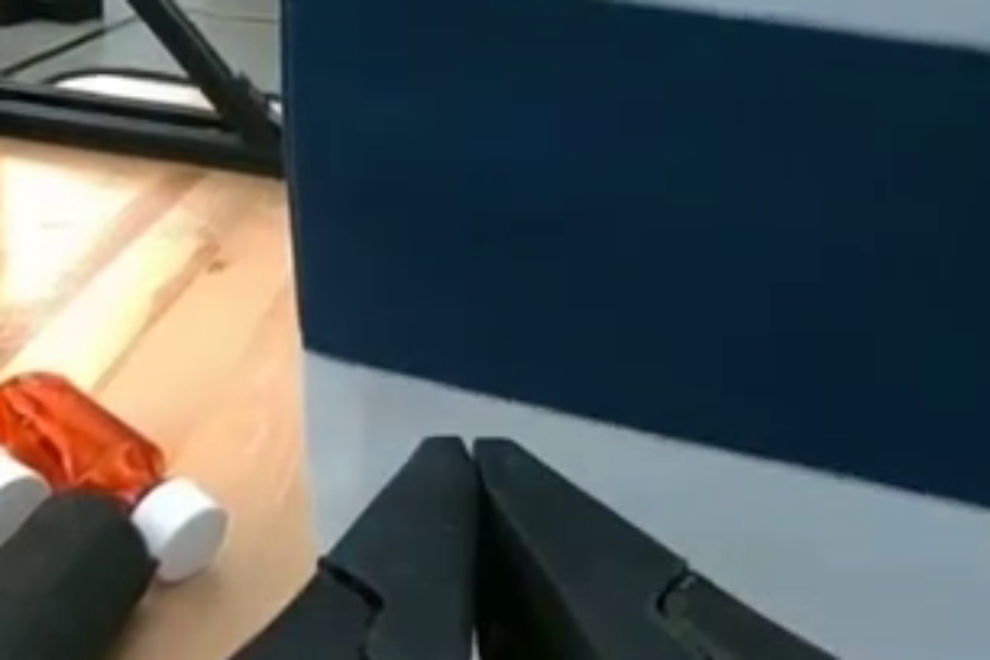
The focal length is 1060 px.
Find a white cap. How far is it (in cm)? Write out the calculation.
Location: (179, 519)
Edge pixels: (165, 484), (202, 570)
Size in pixels = √((202 - 165)² + (570 - 484)²) = 94 px
Real size ≈ 3.2 cm
Depth = focal length · real size / size in pixels = 1060 · 3.2 / 94 = 36.1 cm
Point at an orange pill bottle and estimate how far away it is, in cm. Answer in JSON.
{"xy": [66, 438], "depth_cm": 36.8}
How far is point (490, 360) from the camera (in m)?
0.158
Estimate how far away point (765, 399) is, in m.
0.147
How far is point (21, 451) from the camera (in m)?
0.371
